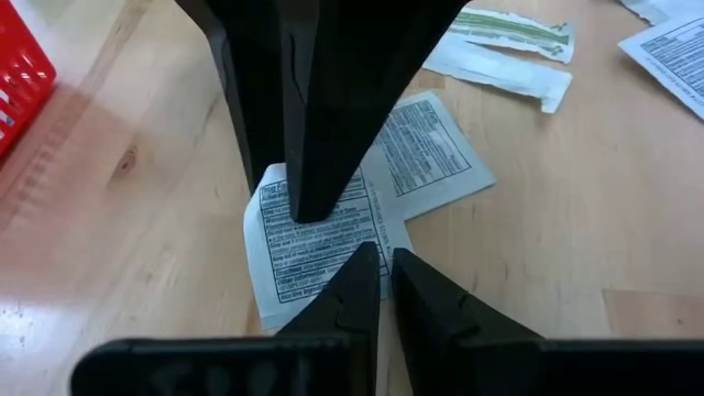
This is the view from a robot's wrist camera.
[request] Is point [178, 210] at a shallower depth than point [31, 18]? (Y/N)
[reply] Y
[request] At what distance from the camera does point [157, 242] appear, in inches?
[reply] approximately 5.0 in
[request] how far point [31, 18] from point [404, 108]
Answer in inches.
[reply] approximately 8.9 in
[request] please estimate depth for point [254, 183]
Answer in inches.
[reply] approximately 4.7 in
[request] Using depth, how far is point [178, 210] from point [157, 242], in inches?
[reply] approximately 0.5 in
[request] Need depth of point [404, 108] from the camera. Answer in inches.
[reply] approximately 5.6 in
